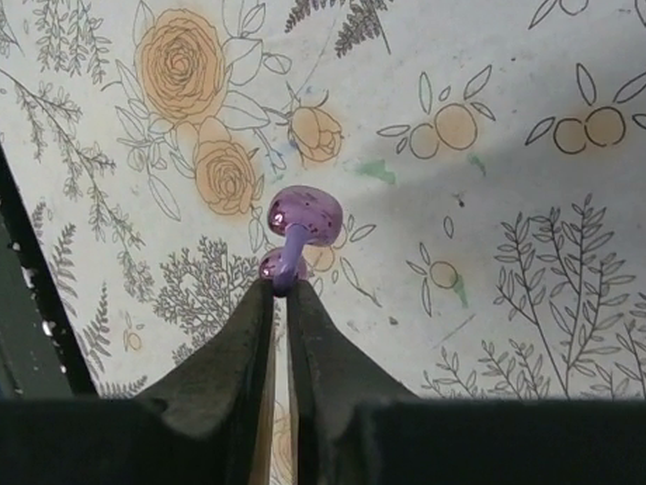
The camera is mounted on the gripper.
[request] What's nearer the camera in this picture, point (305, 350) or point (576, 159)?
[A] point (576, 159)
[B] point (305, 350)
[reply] [B] point (305, 350)
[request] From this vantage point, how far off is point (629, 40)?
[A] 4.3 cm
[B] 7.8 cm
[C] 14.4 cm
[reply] [C] 14.4 cm
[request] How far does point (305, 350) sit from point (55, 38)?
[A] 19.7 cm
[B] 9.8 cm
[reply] [A] 19.7 cm
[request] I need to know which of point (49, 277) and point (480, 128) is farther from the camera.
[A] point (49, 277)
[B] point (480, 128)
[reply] [A] point (49, 277)
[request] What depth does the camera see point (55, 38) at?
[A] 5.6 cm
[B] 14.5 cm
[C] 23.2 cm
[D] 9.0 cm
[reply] [C] 23.2 cm
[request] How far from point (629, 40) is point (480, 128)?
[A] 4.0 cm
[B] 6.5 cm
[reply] [A] 4.0 cm
